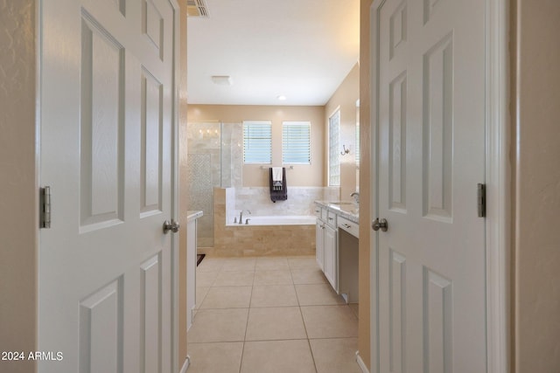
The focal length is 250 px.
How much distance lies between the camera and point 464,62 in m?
0.69

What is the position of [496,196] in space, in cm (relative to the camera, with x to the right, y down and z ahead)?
(52, 3, 59)

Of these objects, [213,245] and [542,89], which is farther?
[213,245]

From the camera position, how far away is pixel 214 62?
301 cm

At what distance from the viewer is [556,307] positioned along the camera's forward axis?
1.84ft

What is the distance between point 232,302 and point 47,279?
201 cm

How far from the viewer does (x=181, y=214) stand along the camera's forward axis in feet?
4.61

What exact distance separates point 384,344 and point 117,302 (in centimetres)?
115

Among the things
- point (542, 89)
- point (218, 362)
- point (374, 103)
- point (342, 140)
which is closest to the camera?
point (542, 89)

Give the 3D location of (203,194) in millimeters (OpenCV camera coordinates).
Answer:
(-1383, 142, 4469)

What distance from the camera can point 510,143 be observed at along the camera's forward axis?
57 cm

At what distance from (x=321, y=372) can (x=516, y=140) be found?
151cm

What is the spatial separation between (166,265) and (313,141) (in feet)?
13.0

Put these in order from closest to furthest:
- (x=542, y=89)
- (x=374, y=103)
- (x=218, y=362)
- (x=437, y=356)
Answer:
(x=542, y=89)
(x=437, y=356)
(x=374, y=103)
(x=218, y=362)

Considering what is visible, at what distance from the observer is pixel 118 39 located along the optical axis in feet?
2.52

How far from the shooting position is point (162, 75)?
1109 mm

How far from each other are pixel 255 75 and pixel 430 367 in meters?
3.40

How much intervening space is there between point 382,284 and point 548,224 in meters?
0.76

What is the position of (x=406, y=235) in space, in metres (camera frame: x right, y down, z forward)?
(0.51, 0.20, 0.99)

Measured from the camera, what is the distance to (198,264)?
348 centimetres

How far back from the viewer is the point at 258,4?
2057mm

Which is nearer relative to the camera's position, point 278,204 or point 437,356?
point 437,356

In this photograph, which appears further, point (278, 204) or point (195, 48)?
point (278, 204)
